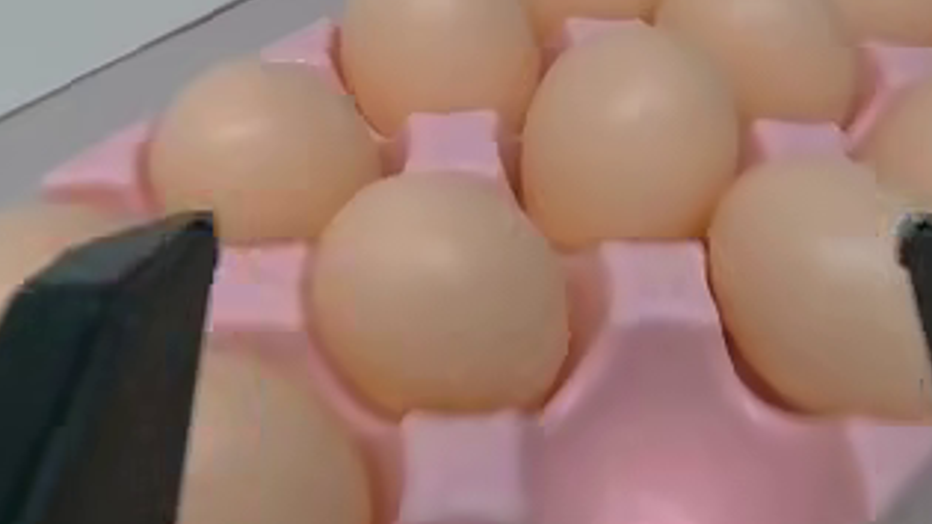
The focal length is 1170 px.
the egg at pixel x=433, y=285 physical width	4.0 cm.
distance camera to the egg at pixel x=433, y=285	17.1 cm.
